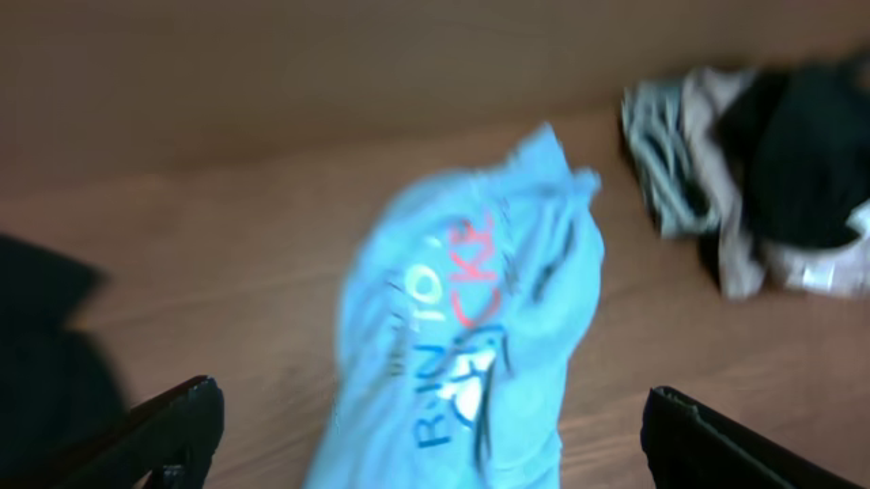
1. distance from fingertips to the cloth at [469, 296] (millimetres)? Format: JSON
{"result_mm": 379}
